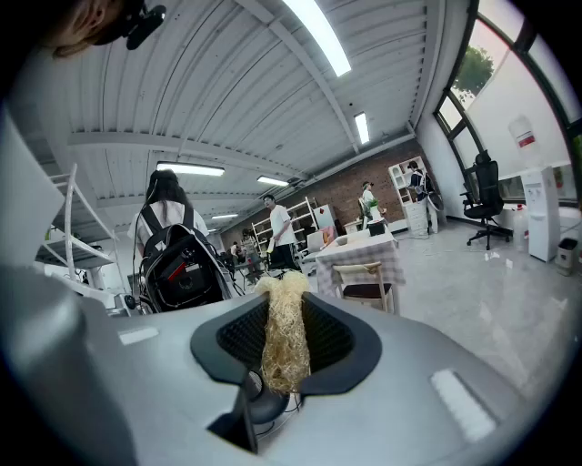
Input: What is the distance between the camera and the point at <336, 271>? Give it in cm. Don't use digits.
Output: One hundred five centimetres.
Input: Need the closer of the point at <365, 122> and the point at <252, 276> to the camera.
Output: The point at <365, 122>.
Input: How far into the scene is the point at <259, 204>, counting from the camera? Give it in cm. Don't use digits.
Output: Five hundred fifty-nine centimetres.
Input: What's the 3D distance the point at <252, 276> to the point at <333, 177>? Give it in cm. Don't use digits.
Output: Four hundred one centimetres.
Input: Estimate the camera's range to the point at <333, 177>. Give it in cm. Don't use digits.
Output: Four hundred fifty centimetres.
